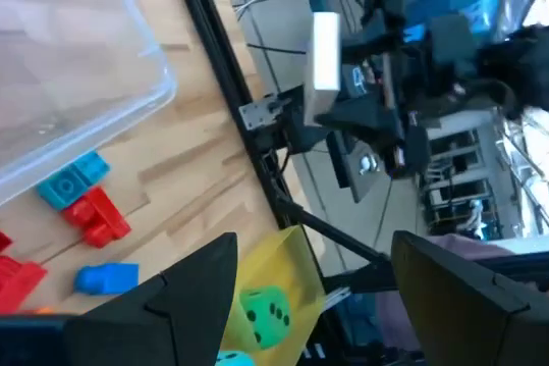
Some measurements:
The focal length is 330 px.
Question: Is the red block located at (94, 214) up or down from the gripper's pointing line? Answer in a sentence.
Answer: In the tool frame, the vertical direction toward the red block located at (94, 214) is down.

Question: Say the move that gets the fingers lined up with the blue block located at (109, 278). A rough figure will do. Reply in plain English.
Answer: 20cm to the left and 16cm down to line up with the blue block located at (109, 278).

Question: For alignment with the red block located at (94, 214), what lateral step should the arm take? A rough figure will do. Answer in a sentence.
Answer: I'd say 22cm to the left.

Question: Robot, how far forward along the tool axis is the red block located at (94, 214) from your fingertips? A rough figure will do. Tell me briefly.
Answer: Around 23cm to go.

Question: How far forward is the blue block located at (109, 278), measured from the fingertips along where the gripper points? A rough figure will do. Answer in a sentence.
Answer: The blue block located at (109, 278) is 20cm ahead.

